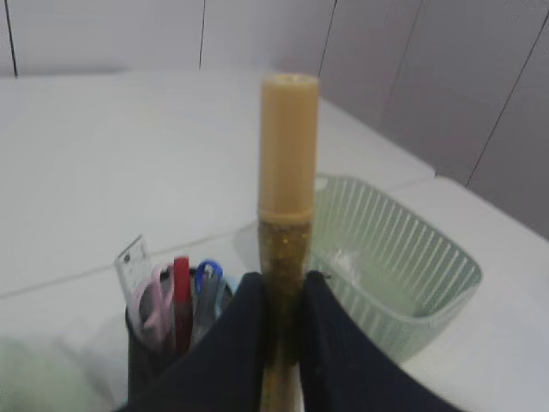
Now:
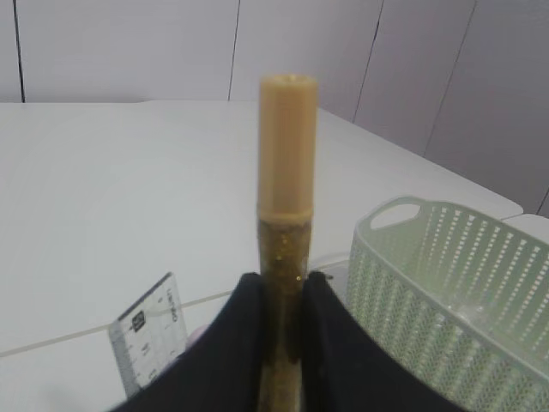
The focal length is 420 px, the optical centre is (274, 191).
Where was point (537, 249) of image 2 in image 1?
[401, 212]
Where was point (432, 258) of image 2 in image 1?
[338, 217]
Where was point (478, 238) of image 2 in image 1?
[367, 204]
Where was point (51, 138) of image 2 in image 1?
[46, 115]
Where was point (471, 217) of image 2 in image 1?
[363, 188]
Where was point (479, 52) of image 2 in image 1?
[433, 21]
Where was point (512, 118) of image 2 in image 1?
[458, 85]
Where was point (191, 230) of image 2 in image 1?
[163, 195]
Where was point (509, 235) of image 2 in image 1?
[386, 201]
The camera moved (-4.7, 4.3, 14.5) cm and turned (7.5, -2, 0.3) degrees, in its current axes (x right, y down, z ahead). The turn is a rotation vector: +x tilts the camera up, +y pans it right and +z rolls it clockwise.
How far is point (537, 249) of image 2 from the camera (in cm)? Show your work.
Same point in image 1: (401, 212)
Lens distortion: small
Without the rotation = (401, 212) rotated by (-7.5, 2, -0.3) degrees = (420, 268)
Shift in x = 420 − 537 = -117 px
Pixels from centre = 420 − 274 = 146 px
Depth = (focal length × move right − pixels from centre × move ahead) / shift = (420 × (-4.7) − 146 × 14.5) / (-117) = (-1974 − 2117) / (-117) = -4091 / (-117) = 35.0 cm
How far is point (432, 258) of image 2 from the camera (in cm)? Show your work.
Same point in image 1: (338, 217)
Lens distortion: small
Without the rotation = (338, 217) rotated by (-7.5, 2, -0.3) degrees = (355, 273)
Shift in x = 355 − 432 = -77 px
Pixels from centre = 355 − 274 = 81 px
Depth = (focal length × move right − pixels from centre × move ahead) / shift = (420 × (-4.7) − 81 × 14.5) / (-77) = (-1974 − 1174.5) / (-77) = -3148.5 / (-77) = 40.9 cm
